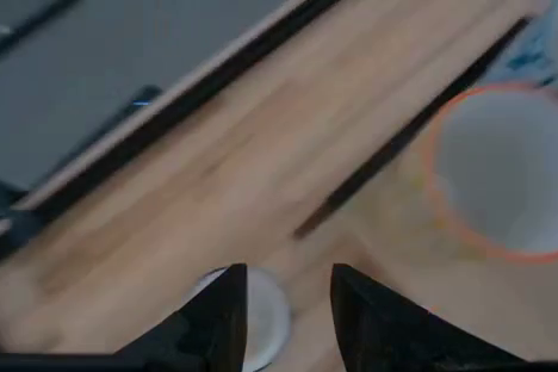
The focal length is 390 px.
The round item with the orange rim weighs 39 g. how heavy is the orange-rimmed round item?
39 g

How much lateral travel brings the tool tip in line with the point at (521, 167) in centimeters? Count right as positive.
+11

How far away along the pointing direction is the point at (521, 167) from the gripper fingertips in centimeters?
8

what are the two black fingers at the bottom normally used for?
Gripping and picking up objects

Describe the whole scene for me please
The camera looks at a light wood surface, with two black gripper fingers at the bottom edge and a small round white object partly behind them. A dark, thin stick-like object lies diagonally near a round white item with an orange rim on the right. A grey area with a black edge fills the upper left, and the image is quite blurry.

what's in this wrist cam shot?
A blurry view of a wooden surface with a dark thin stick, a round white item with an orange rim, a smaller round white item, and black gripper fingers at the bottom.

